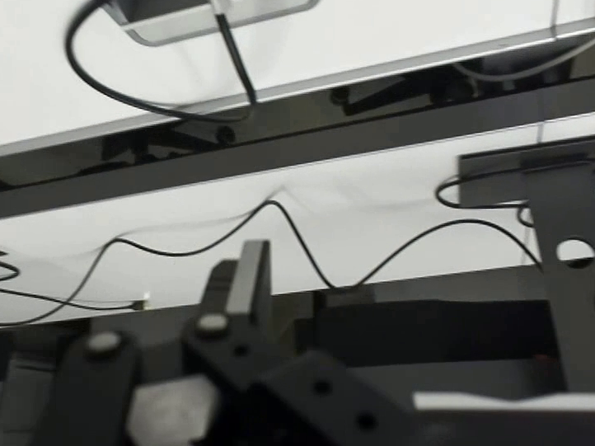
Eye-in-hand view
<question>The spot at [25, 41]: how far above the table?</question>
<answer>Approx. 0.0 cm.</answer>
